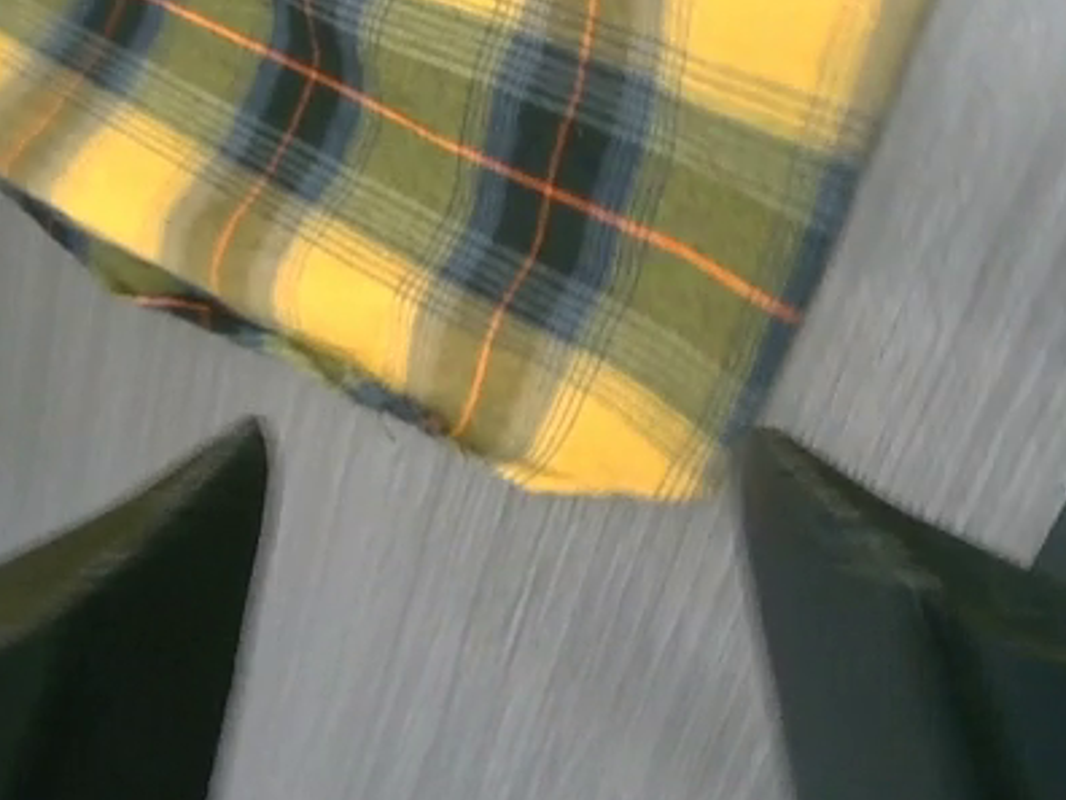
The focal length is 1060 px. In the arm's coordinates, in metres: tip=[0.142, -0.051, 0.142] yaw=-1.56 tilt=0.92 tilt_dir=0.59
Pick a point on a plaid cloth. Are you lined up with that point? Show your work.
Plaid cloth: at (456, 12)
Spot straight below the gripper: (838, 324)
Gap right in the picture ≈ -0.118 m
Gap up in the picture ≈ 0.082 m
Picture right, in the arm's axes = (cos(yaw), sin(yaw)) = (cos(-1.56), sin(-1.56)) = (0.011, -1.000)
Picture up, in the arm's axes = (-sin(yaw), cos(yaw)) = (1.000, 0.011)
Move = gap right × picture right + gap up × picture up = -0.118 × (0.011, -1.000) + 0.082 × (1.000, 0.011) = (0.081, 0.119) m
Goal = tip + move = (0.142, -0.051) + (0.081, 0.119) = (0.223, 0.068) m
Distance to move = √(0.081² + 0.119²) = 0.144 m
Lined up (within 0.02 m)? 0.144 ≥ 0.02, so no
